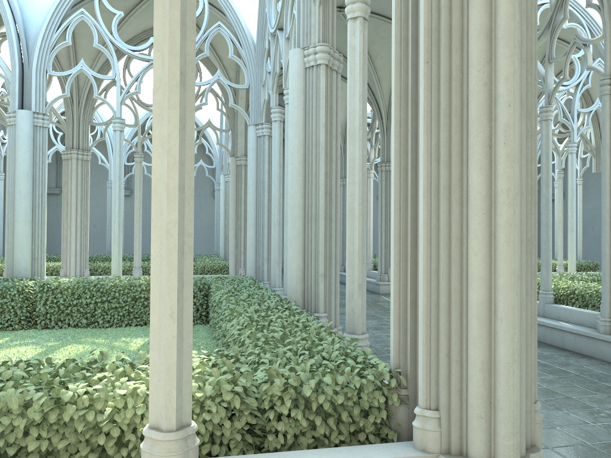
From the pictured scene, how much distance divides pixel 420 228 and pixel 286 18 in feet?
21.0

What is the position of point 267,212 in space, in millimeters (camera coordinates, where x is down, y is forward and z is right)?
(-338, 10912, -781)

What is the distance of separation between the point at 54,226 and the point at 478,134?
1066 inches

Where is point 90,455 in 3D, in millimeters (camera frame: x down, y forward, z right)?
(1178, 2753, -1119)

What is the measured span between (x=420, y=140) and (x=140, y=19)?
44.0 feet

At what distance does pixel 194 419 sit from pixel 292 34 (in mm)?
6358

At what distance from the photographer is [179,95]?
8.27ft

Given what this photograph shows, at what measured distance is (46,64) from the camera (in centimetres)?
1021

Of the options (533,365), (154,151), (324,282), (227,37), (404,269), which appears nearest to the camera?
(154,151)

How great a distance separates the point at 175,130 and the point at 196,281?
300 inches

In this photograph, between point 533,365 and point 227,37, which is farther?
point 227,37

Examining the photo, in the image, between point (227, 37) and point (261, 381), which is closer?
point (261, 381)

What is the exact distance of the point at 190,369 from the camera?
2579mm

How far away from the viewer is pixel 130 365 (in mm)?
3357

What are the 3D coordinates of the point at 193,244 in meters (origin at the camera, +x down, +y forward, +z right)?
(0.07, 2.59, -0.55)

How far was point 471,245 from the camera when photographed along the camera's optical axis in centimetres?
274

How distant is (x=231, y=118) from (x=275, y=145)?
6.58m

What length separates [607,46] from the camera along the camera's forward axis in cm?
771

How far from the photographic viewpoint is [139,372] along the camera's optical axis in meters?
3.08

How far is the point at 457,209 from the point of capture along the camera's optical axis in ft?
9.16

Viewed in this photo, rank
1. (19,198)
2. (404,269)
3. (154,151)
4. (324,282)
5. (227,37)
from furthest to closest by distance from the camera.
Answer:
(227,37)
(19,198)
(324,282)
(404,269)
(154,151)

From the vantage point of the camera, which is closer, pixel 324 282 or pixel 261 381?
pixel 261 381

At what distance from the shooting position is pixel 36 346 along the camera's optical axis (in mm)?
7766
